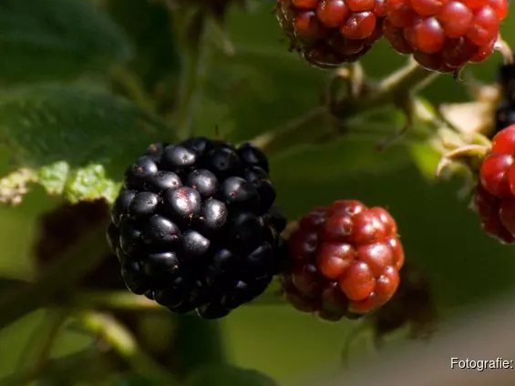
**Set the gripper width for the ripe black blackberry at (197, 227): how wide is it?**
1.8 centimetres.

